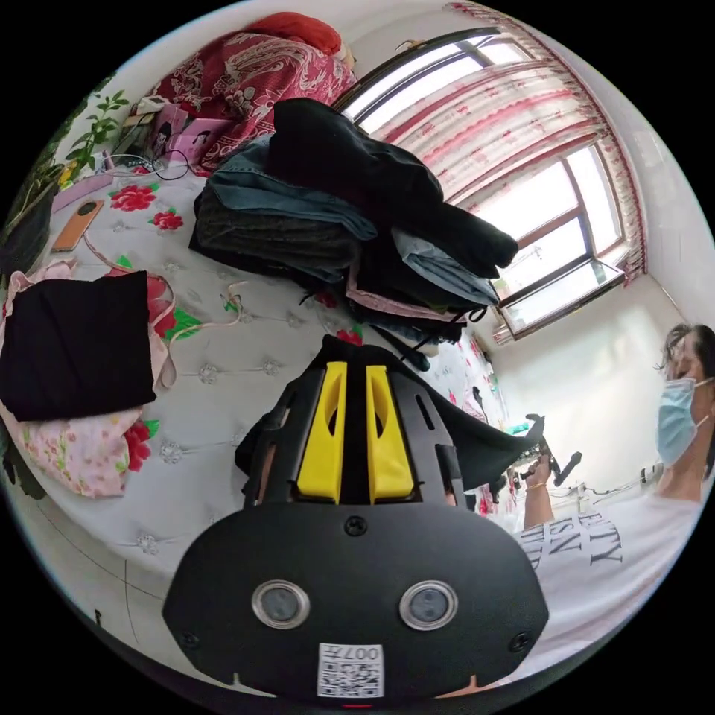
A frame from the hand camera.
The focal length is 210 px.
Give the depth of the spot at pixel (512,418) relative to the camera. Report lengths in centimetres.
217.8

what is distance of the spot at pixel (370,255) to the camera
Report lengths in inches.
20.7

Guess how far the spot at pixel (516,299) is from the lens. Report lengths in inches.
89.9

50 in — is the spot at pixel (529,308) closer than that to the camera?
no

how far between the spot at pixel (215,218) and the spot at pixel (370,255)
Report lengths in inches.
15.3

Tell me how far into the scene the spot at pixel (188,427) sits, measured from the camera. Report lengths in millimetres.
264

